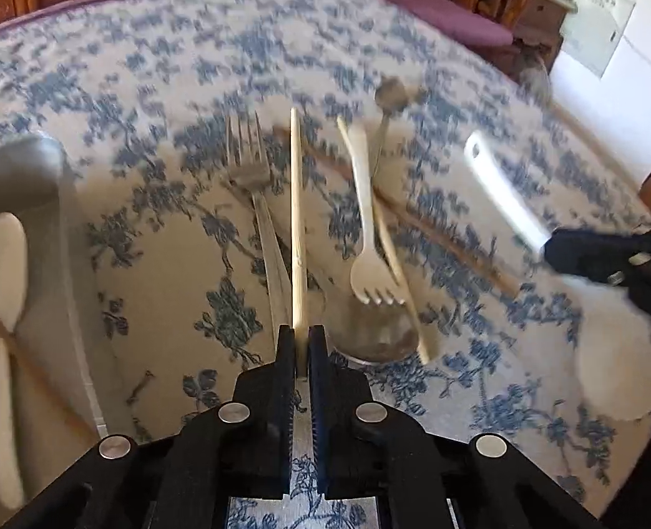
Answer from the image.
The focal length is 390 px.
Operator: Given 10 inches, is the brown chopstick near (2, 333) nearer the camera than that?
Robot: Yes
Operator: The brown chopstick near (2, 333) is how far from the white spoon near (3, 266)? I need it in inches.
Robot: 1.4
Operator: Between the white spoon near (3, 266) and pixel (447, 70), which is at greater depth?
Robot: pixel (447, 70)
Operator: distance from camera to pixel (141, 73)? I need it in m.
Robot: 0.306
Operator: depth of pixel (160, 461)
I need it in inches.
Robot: 2.7
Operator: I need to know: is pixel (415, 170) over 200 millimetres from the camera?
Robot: Yes
